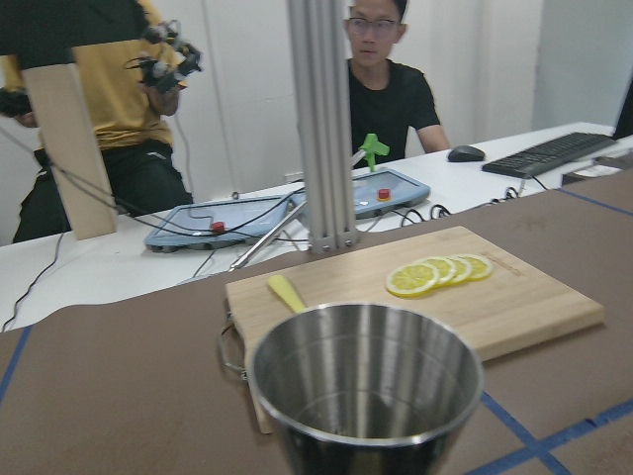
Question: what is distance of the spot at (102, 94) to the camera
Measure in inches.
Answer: Roughly 56.9 inches.

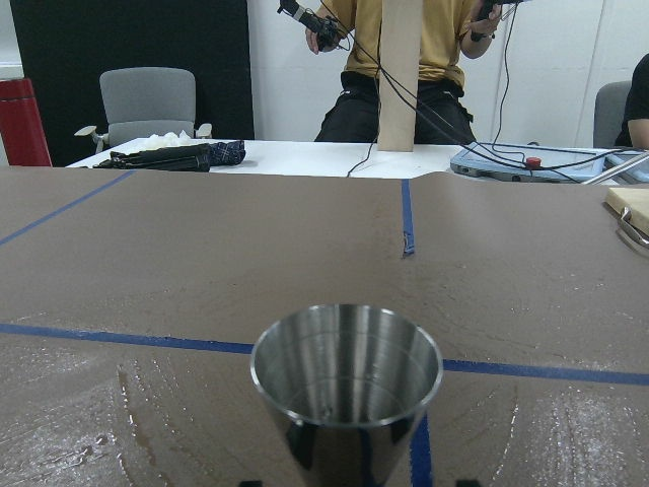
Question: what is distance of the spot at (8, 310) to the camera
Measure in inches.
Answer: Roughly 14.0 inches.

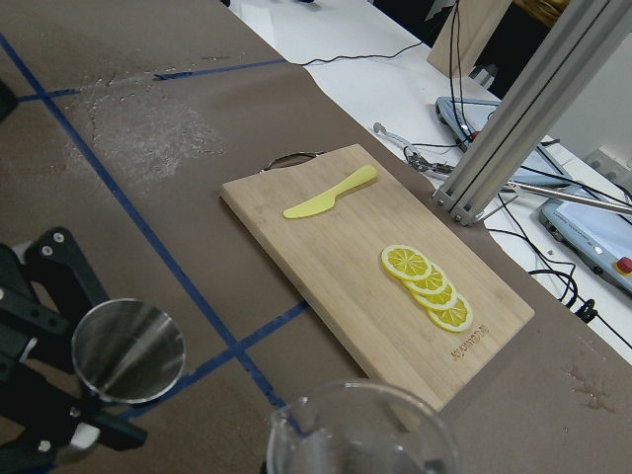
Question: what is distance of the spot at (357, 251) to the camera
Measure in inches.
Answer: Roughly 20.6 inches.

